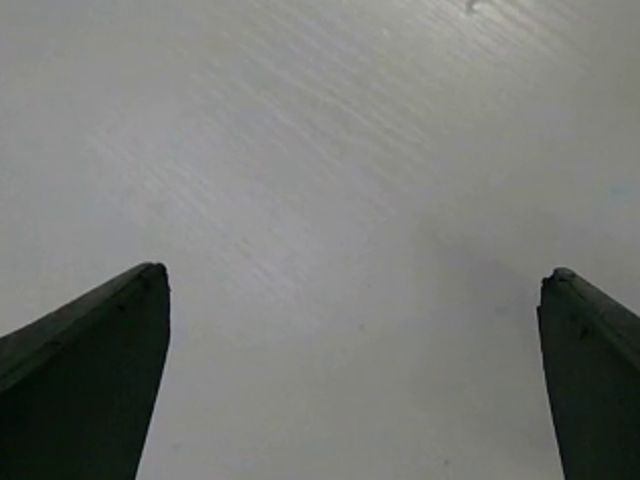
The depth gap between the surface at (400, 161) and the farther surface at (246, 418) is four centimetres.
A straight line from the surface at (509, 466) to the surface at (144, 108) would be nineteen centimetres long.
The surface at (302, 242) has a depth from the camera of thirty centimetres.
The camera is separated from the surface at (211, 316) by thirty-two centimetres.
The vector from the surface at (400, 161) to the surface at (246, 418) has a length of twelve centimetres.
